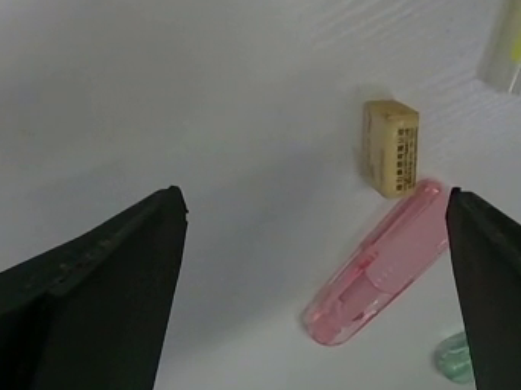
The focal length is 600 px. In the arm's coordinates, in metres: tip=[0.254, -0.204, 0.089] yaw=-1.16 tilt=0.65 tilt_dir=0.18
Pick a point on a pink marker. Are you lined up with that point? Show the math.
Pink marker: pixel (407, 241)
Spot straight below the gripper: (284, 127)
Error right in the image ≈ 0.048 m
Error up in the image ≈ -0.049 m
Image right, in the arm's axes = (cos(yaw), sin(yaw)) = (cos(-1.16), sin(-1.16)) = (0.399, -0.917)
Image up, in the arm's axes = (-sin(yaw), cos(yaw)) = (0.917, 0.399)
Move = error right × image right + error up × image up = 0.048 × (0.399, -0.917) + (-0.049) × (0.917, 0.399) = (-0.026, -0.064) m
Goal = tip + move = (0.254, -0.204) + (-0.026, -0.064) = (0.228, -0.268) m
Distance to move = √((-0.026)² + (-0.064)²) = 0.069 m
Lined up (within 0.02 m)? 0.069 ≥ 0.02, so no
